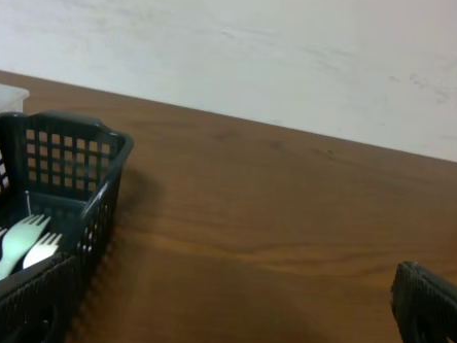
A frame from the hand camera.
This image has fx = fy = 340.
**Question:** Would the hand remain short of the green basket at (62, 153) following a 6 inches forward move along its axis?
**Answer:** Yep.

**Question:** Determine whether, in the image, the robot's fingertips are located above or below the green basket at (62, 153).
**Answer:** Below.

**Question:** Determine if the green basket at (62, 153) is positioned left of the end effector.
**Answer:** Yep.

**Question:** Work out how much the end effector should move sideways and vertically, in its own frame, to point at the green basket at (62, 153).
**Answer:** 6.6 inches left, then 2.2 inches down.

